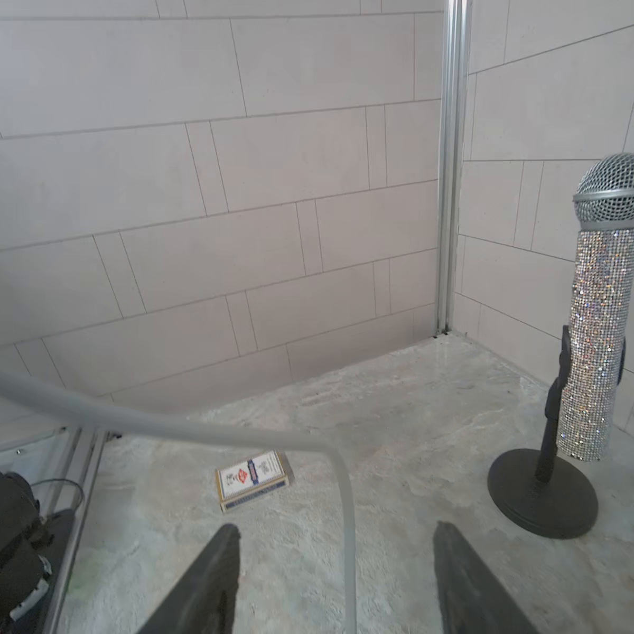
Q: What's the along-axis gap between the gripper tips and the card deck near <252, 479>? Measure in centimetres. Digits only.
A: 28.4
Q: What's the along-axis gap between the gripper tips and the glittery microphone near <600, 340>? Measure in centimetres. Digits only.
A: 19.0
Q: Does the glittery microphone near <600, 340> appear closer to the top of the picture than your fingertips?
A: yes
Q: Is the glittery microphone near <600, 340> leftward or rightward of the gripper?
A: right
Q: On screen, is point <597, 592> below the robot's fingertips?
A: yes
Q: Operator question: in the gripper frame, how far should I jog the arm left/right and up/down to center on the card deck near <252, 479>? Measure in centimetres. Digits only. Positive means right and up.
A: [-11.6, -28.9]
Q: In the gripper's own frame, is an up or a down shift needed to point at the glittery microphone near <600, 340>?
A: down
